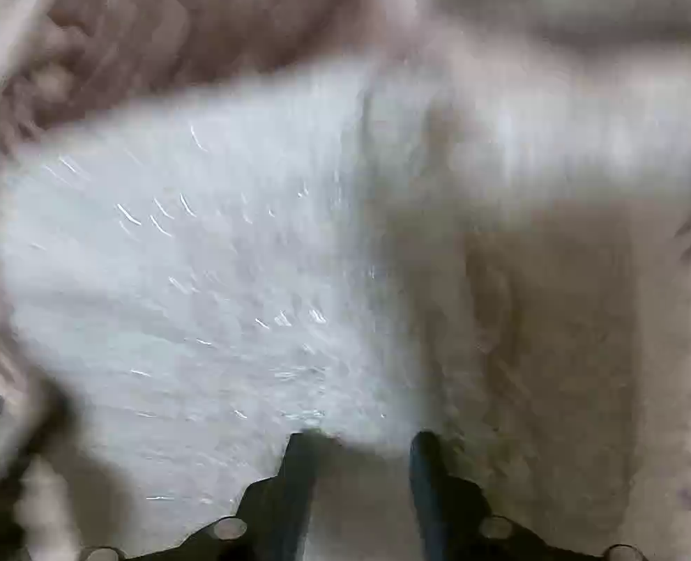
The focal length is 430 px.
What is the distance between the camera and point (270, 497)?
8.5 cm

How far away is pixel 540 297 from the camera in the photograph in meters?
0.102

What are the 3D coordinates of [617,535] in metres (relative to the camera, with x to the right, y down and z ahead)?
(0.079, 0.071, 0.091)

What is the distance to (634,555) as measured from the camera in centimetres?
5.5

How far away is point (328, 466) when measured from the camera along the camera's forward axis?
0.112 meters

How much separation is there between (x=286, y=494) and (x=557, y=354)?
7.5 cm

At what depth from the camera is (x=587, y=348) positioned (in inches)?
3.86

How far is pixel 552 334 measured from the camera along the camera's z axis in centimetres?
10.1

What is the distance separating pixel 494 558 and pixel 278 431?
0.231ft

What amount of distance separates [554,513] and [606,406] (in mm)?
33

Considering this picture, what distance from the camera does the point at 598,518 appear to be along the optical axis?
93mm

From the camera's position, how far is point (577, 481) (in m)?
0.096

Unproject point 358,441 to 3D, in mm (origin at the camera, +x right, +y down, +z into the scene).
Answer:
(3, 43, 111)

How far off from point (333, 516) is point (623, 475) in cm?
8.4

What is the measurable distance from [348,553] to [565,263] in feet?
0.331

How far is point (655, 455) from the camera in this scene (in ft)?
0.292

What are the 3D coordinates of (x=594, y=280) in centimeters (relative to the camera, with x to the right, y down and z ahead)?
(6.3, -0.2, 9.8)

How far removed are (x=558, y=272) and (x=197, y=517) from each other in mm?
131
